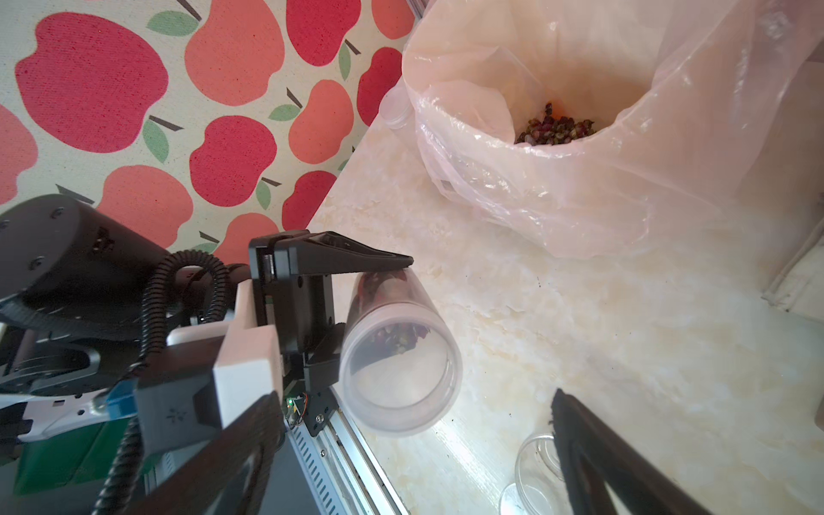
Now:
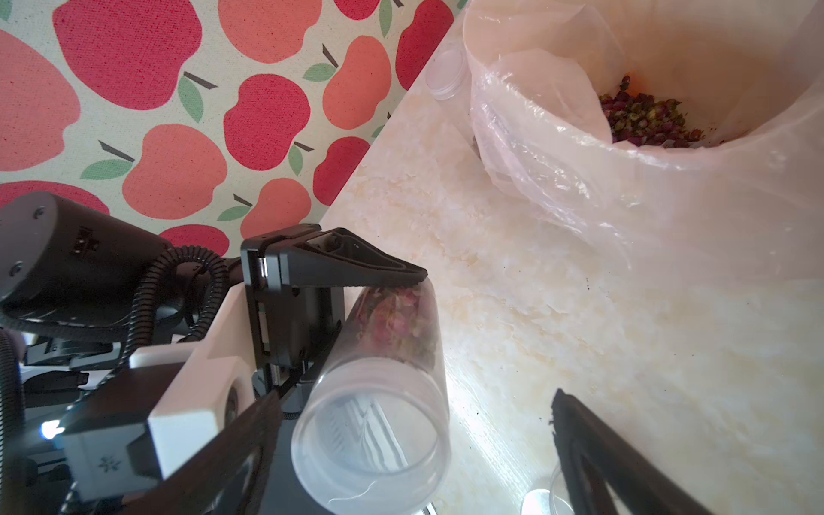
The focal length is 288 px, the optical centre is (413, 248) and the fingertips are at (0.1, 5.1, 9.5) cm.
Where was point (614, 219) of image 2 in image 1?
[530, 206]
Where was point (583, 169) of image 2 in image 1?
[501, 169]
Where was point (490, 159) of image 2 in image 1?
[433, 170]
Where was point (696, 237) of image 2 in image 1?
[587, 212]
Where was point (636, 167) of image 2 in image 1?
[532, 161]
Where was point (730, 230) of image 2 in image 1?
[608, 203]
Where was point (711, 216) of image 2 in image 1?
[592, 193]
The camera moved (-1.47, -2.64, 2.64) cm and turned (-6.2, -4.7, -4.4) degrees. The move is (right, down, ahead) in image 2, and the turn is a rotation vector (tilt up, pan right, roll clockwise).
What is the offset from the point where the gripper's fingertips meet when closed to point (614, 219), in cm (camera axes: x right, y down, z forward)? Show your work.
Same point in image 1: (530, 206)
Lens distortion: small
Without the rotation = (530, 206) rotated by (6.2, 4.7, 4.4) degrees = (566, 182)
Parallax in x = 566 - 614 = -48 px
Pixels from centre = 566 - 413 = 153 px
Depth = (focal length * move right - pixels from centre * move ahead) / parallax = (288 * (-1.47) - 153 * 2.64) / (-48) = (-423.36 - 403.92) / (-48) = -827.28 / (-48) = 17.2 cm
Right of the camera = (x - centre x) * depth / focal length = (614 - 413) * 17.2 / 288 = 12.0 cm
Down from the camera = (y - centre y) * depth / focal length = (219 - 248) * 17.2 / 288 = -1.7 cm
From the fingertips = (right, down, depth) - fingertips = (12.0, -1.7, 17.2) - (0.1, 5.1, 9.5) = (11.9, -6.8, 7.7) cm
Would closing now pinch that exact spot? no
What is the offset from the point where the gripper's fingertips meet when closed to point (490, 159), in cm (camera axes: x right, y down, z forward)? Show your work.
Same point in image 1: (433, 170)
Lens distortion: small
Without the rotation = (433, 170) rotated by (6.2, 4.7, 4.4) degrees = (466, 137)
Parallax in x = 466 - 490 = -24 px
Pixels from centre = 466 - 413 = 53 px
Depth = (focal length * move right - pixels from centre * move ahead) / parallax = (288 * (-1.47) - 53 * 2.64) / (-24) = (-423.36 - 139.92) / (-24) = -563.28 / (-24) = 23.5 cm
Right of the camera ≈ 6.2 cm
Down from the camera ≈ -6.8 cm
From the fingertips = (right, down, depth) - fingertips = (6.2, -6.8, 23.5) - (0.1, 5.1, 9.5) = (6.1, -11.9, 14.0) cm
Would closing now pinch that exact spot? no
